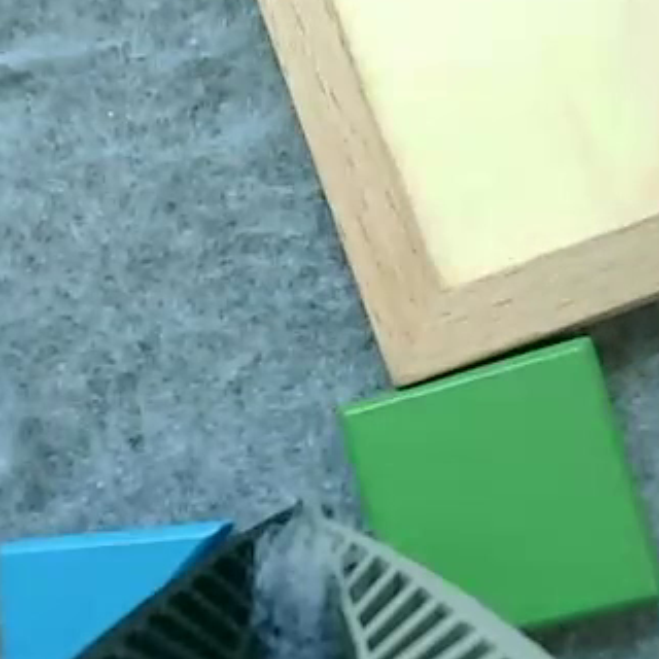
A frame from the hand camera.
| the green square at x=505, y=487 width | 0.03 m. |
| distance camera to the green square at x=505, y=487 | 0.12 m. |
| distance from camera to the light blue triangle at x=83, y=594 | 0.13 m. |
